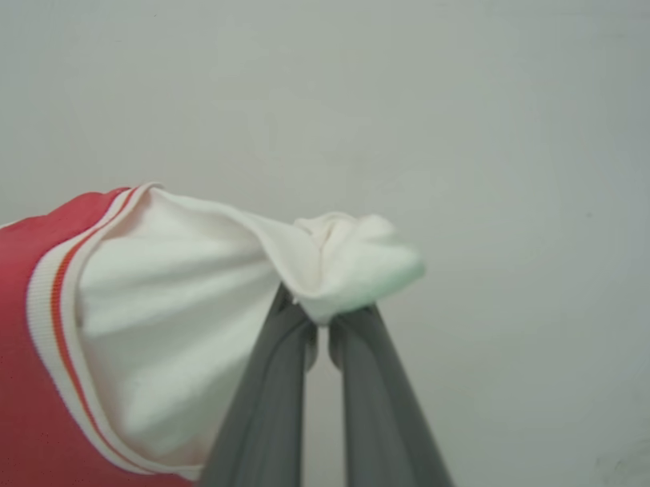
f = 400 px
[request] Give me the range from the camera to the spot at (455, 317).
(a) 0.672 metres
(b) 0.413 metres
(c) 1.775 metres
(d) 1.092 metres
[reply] b
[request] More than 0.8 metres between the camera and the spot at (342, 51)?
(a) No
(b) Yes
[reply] a
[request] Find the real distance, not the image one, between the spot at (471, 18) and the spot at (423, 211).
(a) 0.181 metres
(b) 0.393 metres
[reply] a
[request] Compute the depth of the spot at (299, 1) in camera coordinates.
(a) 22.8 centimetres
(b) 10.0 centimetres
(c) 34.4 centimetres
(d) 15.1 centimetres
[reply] c
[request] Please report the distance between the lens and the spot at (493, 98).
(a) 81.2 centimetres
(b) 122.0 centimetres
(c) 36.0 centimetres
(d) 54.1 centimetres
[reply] c
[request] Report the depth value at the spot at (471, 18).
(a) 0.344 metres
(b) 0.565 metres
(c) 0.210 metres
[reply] a
